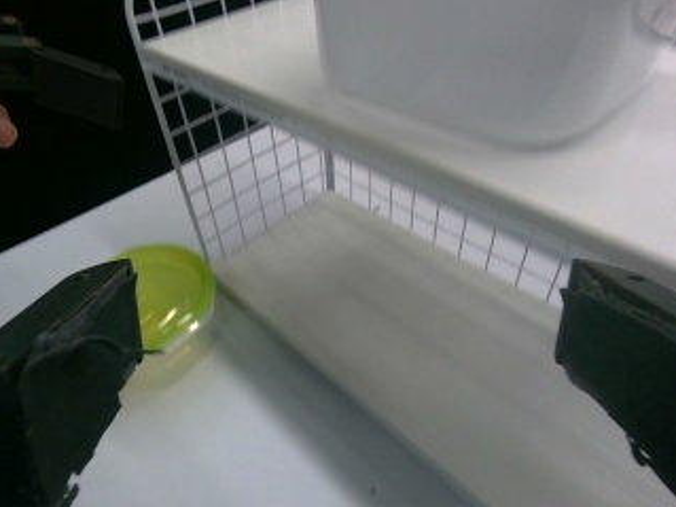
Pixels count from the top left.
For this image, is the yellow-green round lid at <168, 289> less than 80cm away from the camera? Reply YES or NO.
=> YES
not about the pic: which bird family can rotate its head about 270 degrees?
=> Owls
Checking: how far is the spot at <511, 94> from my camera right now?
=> roughly 14.9cm
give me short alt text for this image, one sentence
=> Open gripper jaws in front of a shelf with wire mesh sides and a lidded round container beside it.
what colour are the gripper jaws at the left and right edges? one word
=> Black
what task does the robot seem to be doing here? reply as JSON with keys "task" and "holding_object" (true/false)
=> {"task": "moving or picking up a container near a shelf", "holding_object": false}
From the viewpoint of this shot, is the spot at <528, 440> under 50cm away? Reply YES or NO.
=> YES
